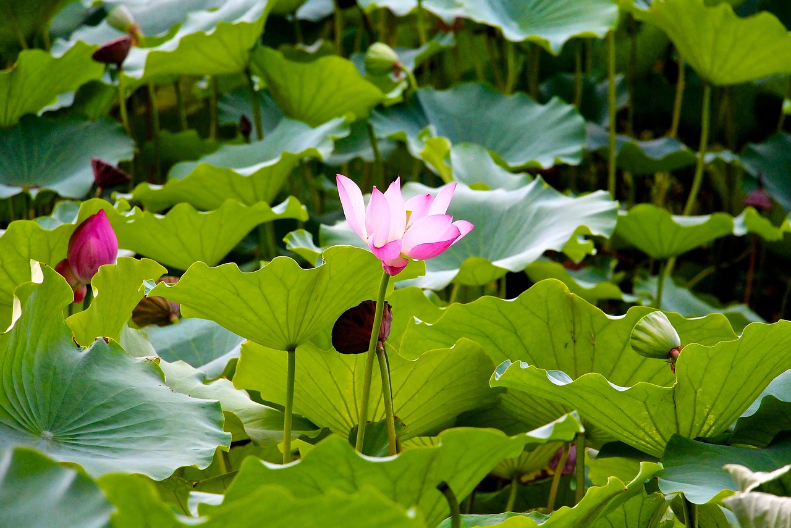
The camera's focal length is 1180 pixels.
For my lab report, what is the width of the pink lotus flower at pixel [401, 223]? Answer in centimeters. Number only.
15.6
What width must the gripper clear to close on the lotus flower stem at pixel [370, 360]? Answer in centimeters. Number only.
0.9
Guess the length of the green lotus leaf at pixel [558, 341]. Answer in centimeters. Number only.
51.4
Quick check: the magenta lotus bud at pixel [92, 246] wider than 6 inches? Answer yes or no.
no
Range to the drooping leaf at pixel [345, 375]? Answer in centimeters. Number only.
180.4
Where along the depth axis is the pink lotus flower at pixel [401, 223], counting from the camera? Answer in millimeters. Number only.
1545
